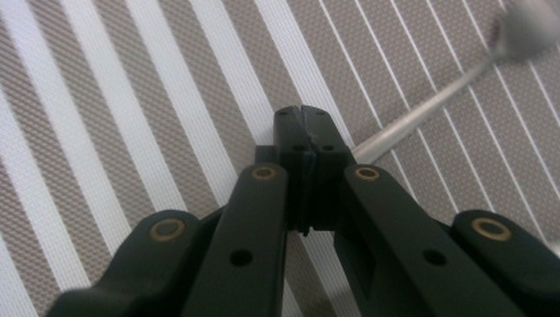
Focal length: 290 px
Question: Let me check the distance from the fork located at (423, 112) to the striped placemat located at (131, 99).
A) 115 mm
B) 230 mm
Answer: A

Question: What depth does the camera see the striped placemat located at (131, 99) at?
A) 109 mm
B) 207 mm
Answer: A

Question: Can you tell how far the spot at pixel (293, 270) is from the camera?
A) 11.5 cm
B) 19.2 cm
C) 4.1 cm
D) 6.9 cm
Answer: A

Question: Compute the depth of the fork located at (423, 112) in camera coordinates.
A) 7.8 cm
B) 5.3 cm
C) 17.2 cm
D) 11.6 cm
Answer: D

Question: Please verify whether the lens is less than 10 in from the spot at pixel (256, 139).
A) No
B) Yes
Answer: B

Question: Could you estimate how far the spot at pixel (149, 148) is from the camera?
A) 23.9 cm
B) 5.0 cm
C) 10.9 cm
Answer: C

